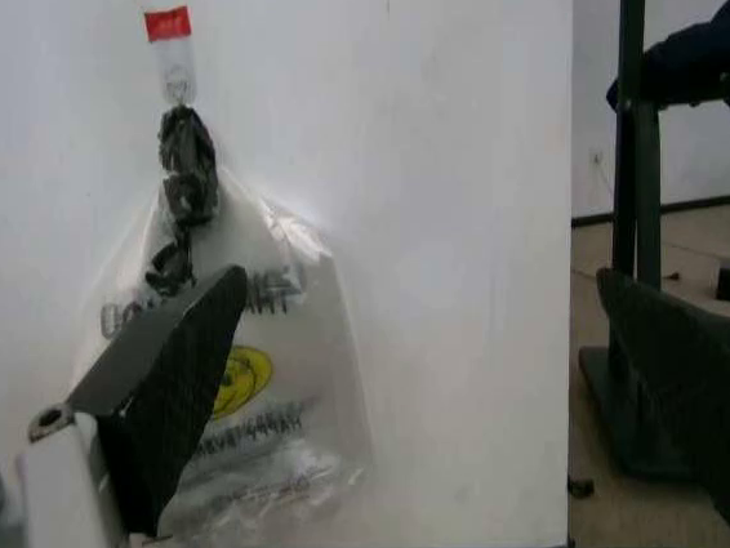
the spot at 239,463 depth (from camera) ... 21.7 inches
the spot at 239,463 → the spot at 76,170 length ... 13.4 inches
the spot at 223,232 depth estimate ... 20.2 inches
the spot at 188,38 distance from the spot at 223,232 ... 7.0 inches
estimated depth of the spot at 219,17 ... 19.7 inches
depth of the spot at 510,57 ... 21.4 inches
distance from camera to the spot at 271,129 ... 20.7 inches
